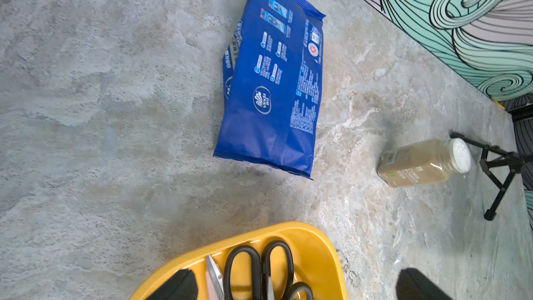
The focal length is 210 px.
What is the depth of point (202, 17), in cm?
24.3
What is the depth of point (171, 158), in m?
0.202
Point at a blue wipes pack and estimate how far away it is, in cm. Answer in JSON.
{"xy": [272, 60], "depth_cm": 23.2}
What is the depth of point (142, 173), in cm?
18.9
